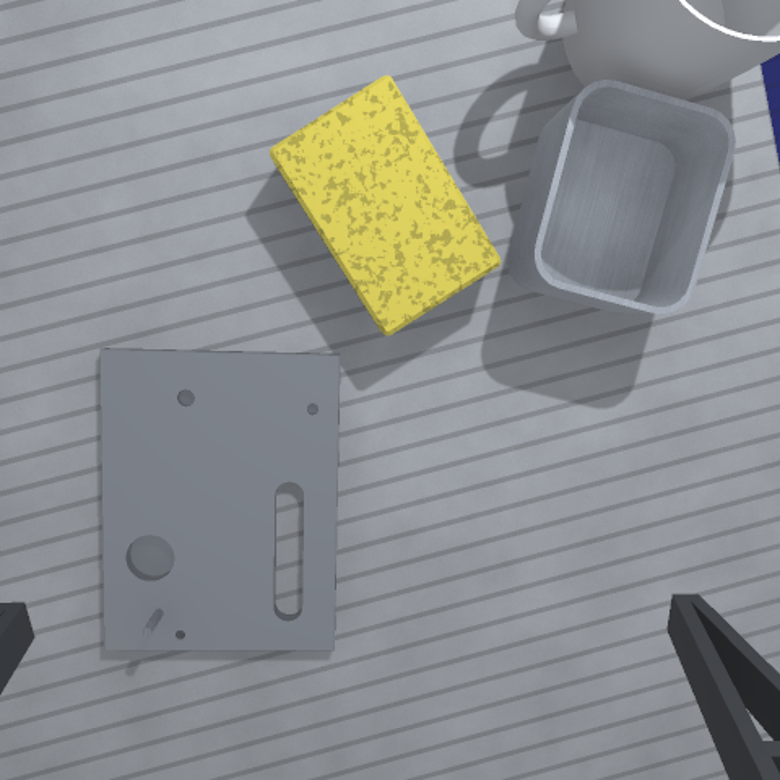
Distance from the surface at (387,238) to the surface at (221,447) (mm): 129
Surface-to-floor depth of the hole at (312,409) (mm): 3
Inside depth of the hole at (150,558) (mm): 7
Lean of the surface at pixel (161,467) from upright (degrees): 90
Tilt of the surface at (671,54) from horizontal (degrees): 89
